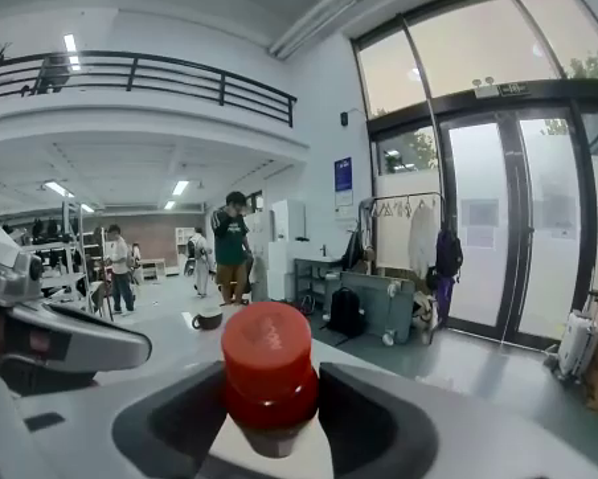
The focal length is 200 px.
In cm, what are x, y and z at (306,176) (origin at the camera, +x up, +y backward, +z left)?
(107.3, -339.1, -13.4)

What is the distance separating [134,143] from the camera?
2.267 metres

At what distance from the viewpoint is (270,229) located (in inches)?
139.16

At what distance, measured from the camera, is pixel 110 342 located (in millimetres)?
90

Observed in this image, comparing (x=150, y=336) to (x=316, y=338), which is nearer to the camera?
(x=150, y=336)

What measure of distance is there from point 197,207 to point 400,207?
5.506 metres

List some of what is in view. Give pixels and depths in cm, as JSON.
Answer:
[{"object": "red-capped small bottle", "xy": [266, 351], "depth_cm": 7.1}]

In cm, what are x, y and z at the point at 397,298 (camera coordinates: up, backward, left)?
(-57.1, -188.9, -100.5)

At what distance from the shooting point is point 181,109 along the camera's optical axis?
1977mm

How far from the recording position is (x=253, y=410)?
0.069 metres

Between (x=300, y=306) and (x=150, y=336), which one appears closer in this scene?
(x=150, y=336)

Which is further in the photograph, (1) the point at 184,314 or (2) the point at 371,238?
(2) the point at 371,238

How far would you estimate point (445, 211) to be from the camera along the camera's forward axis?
2087 millimetres

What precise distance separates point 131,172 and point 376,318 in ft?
15.882

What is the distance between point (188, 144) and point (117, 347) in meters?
2.992

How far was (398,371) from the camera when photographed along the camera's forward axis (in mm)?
1402

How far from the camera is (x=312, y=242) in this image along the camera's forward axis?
329.8 cm

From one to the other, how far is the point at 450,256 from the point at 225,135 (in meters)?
2.982
